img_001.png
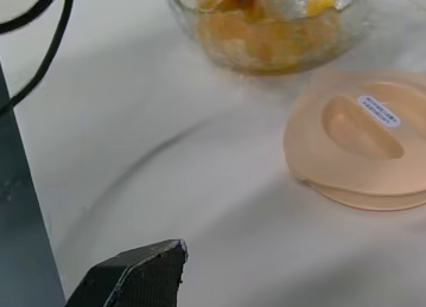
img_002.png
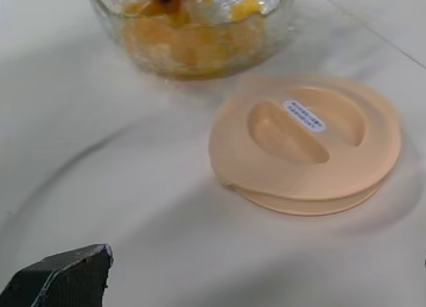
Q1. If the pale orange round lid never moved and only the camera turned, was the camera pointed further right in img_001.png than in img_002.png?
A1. no

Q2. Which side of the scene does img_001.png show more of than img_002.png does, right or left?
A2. left

